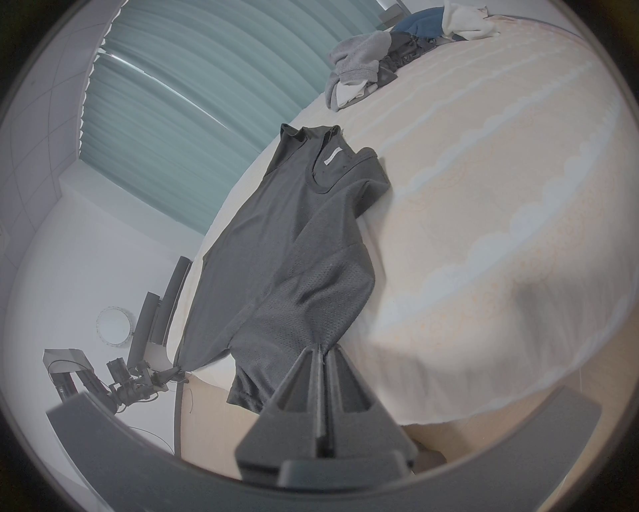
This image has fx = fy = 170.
### In this picture, how far from the camera is the surface at (378, 269)?
A: 10.6 cm B: 16.3 cm
A: 10.6 cm

### So how much further back is the surface at (196, 192) than the surface at (388, 286), then?
A: 16.7 cm B: 169.0 cm C: 36.1 cm D: 78.1 cm
B: 169.0 cm

### Taking depth into account, what's the distance between the surface at (196, 192) and the surface at (455, 121)?
A: 245.4 cm B: 829.5 cm C: 1525.2 cm D: 451.1 cm
A: 245.4 cm

### Tell me the depth offset from the surface at (417, 167) to the surface at (182, 207).
A: 329.1 cm B: 180.0 cm C: 98.5 cm
B: 180.0 cm

